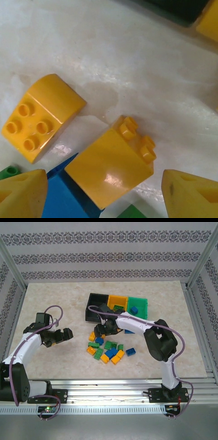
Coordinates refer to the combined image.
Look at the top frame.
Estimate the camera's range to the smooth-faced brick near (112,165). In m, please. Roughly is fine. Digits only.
0.09
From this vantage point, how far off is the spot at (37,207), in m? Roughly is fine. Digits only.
0.08
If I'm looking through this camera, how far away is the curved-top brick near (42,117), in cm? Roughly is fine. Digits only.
11
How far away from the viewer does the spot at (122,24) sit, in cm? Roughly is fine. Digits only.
11
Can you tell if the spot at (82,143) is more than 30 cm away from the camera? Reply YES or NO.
NO
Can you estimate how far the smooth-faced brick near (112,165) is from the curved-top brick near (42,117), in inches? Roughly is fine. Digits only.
2
